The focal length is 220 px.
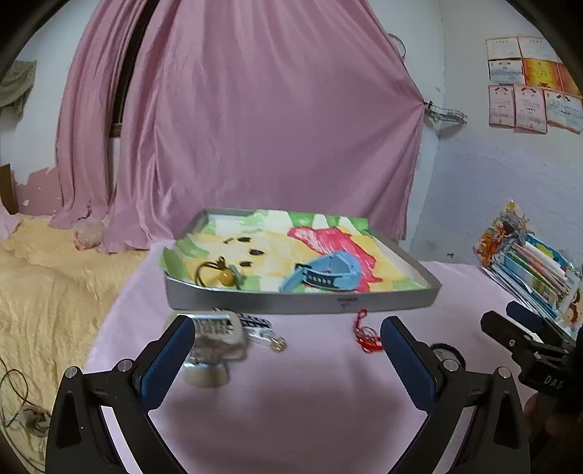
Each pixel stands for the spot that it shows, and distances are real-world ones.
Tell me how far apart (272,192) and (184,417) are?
98.6cm

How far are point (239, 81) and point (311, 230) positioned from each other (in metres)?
0.863

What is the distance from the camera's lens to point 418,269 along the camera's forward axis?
319 mm

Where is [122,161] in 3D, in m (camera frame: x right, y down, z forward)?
(-0.775, -0.432, 0.767)

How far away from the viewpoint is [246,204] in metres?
0.993

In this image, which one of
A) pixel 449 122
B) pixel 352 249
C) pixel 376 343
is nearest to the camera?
pixel 376 343

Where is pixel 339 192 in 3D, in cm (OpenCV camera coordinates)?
(25.9, -31.0, 108.1)

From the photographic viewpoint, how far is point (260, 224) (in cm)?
41.3

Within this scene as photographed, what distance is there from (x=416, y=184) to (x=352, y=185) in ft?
1.751

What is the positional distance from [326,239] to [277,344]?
26.7 centimetres

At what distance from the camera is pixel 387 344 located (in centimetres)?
9.4

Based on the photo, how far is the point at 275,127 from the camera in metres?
0.907

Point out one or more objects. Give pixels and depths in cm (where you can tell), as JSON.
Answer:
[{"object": "yellow blanket", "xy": [44, 284]}, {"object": "red string bracelet", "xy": [368, 337]}, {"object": "silver watch", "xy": [222, 328], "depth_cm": 16.1}, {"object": "amber bead", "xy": [226, 275], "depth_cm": 24.4}, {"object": "blue watch", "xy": [324, 275], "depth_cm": 26.0}, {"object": "grey tray", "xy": [302, 305], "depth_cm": 21.7}]

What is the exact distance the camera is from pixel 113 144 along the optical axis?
0.877 m

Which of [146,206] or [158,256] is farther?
[146,206]

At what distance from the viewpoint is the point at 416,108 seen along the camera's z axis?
936 millimetres

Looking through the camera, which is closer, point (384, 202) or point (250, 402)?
point (250, 402)

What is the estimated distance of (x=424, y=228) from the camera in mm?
1316
